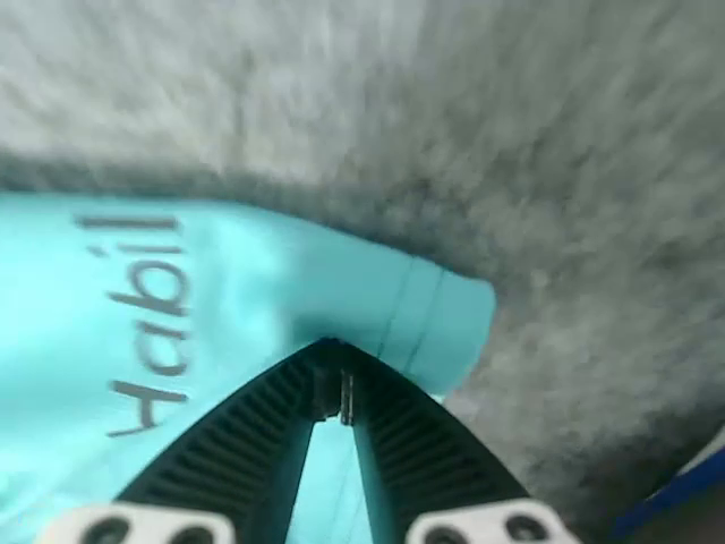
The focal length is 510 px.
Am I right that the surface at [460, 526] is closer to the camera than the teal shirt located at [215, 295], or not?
Yes

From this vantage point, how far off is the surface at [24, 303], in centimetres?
About 11.8 centimetres

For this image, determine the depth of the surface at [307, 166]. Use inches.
About 3.9 inches

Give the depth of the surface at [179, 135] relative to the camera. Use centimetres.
About 9.7 centimetres

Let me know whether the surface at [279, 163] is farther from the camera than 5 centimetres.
Yes

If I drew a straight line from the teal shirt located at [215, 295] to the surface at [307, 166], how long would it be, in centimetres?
About 3.5 centimetres

